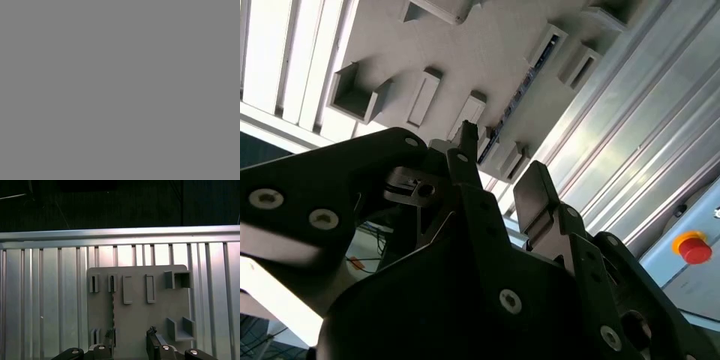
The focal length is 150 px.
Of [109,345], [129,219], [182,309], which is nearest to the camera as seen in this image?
[109,345]

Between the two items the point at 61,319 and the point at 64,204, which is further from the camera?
the point at 64,204

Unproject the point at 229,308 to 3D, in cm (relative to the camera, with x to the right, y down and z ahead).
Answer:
(23.5, 7.8, 31.2)

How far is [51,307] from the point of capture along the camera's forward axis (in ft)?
1.014

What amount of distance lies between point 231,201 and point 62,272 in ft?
4.641

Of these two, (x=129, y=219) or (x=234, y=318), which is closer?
(x=234, y=318)

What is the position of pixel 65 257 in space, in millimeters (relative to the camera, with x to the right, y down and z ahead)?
(-116, -31, 316)

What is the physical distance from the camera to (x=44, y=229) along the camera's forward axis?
43.78 inches

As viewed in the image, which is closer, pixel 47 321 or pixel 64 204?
pixel 47 321

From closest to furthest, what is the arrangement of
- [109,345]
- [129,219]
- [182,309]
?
[109,345] < [182,309] < [129,219]

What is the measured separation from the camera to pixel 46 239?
318mm

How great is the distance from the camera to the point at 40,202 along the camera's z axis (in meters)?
1.123

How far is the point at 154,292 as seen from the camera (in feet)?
0.968

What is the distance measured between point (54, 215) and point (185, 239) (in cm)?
108.1

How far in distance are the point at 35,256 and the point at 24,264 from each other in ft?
0.091

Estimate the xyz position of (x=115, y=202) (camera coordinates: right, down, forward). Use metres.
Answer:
(-0.029, -0.532, 1.124)

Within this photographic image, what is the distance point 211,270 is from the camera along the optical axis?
0.316 m

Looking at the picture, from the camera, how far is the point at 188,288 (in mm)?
315

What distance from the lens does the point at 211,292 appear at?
31.3 centimetres

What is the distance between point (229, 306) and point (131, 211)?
975 mm

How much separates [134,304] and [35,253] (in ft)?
0.773

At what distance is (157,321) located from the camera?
0.992 ft

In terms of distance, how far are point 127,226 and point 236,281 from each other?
0.894 m
